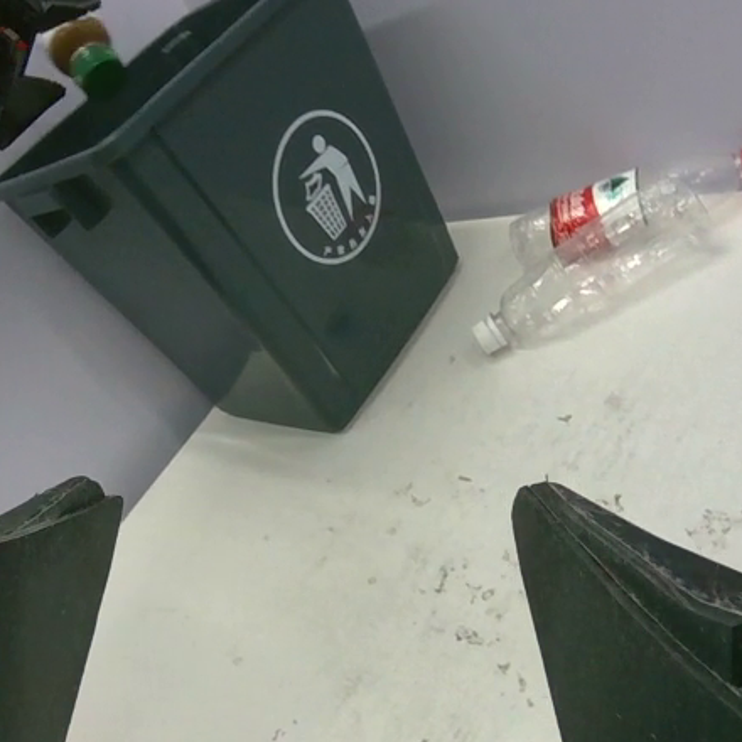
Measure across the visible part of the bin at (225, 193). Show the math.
True size ≈ 40.5 cm
Edge pixels: (128, 67), (418, 323)
Size in pixels = √((418 - 128)² + (323 - 67)²) = 387 px
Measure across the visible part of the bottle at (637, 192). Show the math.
True size ≈ 5.3 cm
Edge pixels: (630, 171), (650, 225)
Size in pixels = √((650 - 630)² + (225 - 171)²) = 58 px
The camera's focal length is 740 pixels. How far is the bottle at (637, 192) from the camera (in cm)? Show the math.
Depth = focal length · true size / size in pixels = 740 · 5.3 / 58 = 67.6 cm
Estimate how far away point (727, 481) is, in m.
0.466
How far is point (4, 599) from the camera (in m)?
0.098
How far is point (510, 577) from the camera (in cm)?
50.3
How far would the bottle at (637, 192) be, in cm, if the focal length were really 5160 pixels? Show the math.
Depth = focal length · true size / size in pixels = 5160 · 5.3 / 58 = 471.5 cm
